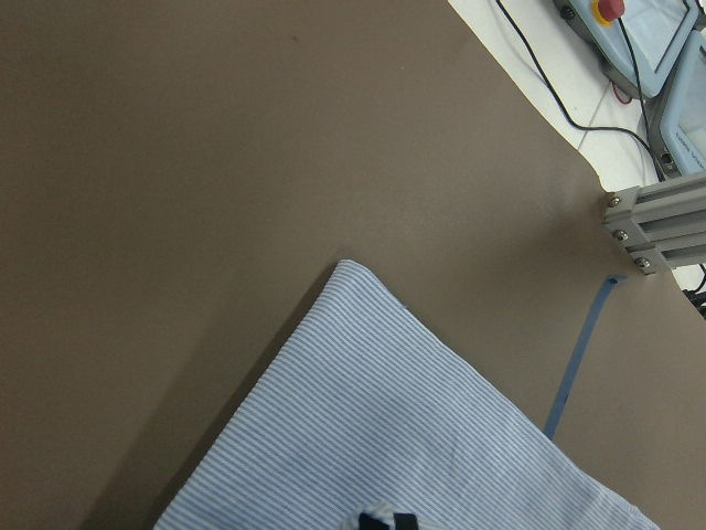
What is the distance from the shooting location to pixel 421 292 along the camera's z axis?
29.9 cm

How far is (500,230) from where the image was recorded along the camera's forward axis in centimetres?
34.0

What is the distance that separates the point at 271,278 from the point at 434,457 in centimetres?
13.4

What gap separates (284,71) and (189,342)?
0.150 m

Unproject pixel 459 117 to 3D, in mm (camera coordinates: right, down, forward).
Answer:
(69, -99, 336)

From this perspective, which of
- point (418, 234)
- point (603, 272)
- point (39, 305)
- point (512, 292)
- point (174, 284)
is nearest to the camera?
point (39, 305)

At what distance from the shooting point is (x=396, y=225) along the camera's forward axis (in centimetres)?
29.7

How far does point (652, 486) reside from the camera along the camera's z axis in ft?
1.256

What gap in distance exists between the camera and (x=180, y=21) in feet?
0.815

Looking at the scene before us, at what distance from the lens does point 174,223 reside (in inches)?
9.17

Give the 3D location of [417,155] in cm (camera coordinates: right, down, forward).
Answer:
(3.9, -6.9, 31.3)

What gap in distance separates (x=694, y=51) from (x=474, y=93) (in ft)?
1.701

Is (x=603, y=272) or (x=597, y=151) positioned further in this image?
(x=597, y=151)

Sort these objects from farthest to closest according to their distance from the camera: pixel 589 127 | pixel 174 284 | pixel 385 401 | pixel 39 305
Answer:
pixel 589 127 > pixel 385 401 > pixel 174 284 > pixel 39 305

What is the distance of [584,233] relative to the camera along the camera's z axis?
38.4 cm

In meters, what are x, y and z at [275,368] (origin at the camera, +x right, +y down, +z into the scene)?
(-0.037, 0.048, 0.244)

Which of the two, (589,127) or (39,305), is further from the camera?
(589,127)

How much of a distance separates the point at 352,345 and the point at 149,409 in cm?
10.2

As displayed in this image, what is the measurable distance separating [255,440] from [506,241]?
206mm

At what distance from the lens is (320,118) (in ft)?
0.922

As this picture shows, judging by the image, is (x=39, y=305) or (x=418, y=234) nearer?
(x=39, y=305)

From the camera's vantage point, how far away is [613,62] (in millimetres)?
590

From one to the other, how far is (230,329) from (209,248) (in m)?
0.039
